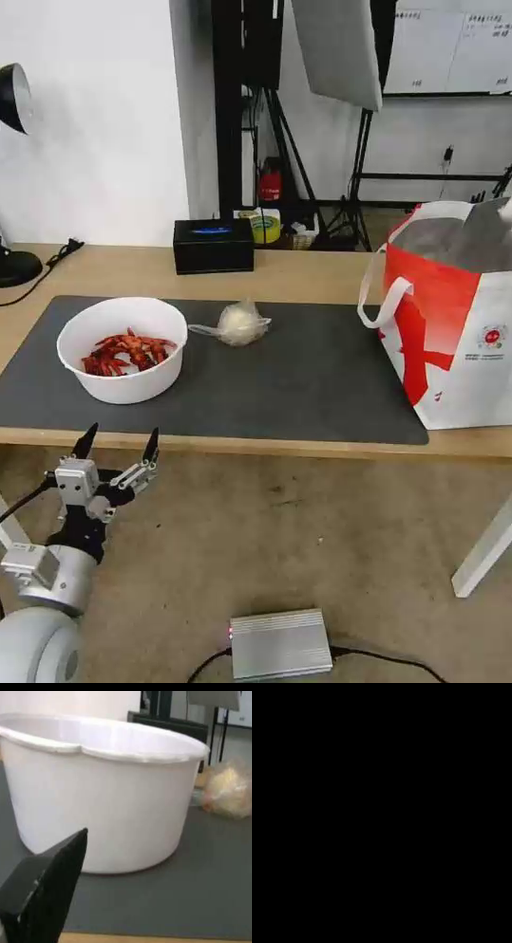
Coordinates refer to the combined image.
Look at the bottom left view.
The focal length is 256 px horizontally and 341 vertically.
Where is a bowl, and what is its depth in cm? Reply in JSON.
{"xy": [97, 786], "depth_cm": 19.9}
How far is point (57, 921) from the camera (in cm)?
9.9
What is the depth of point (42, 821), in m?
0.22
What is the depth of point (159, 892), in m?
0.24
